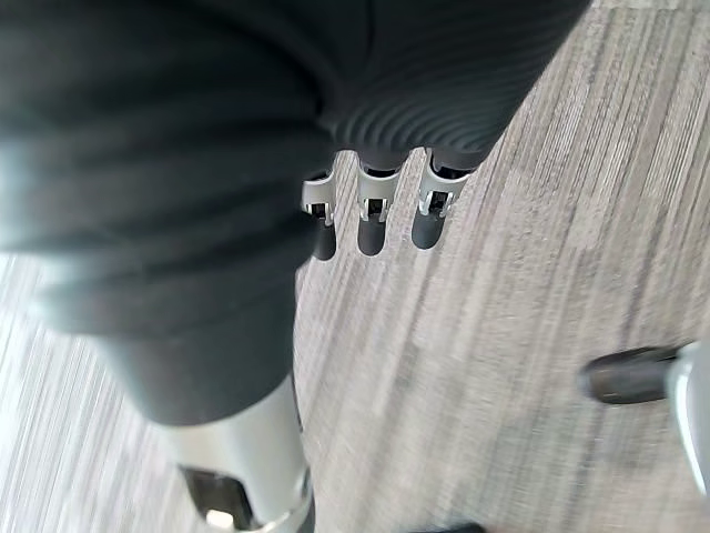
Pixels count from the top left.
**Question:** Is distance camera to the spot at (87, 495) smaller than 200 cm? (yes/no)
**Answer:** Yes

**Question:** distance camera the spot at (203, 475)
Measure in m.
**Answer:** Approximately 0.075 m

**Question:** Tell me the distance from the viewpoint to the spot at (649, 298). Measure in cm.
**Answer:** Approximately 45.3 cm

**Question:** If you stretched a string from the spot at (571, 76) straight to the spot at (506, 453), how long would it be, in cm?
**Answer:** Approximately 57.2 cm

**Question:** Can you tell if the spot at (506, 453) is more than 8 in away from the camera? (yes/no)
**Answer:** Yes

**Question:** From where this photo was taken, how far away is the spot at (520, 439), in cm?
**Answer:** Approximately 49.9 cm

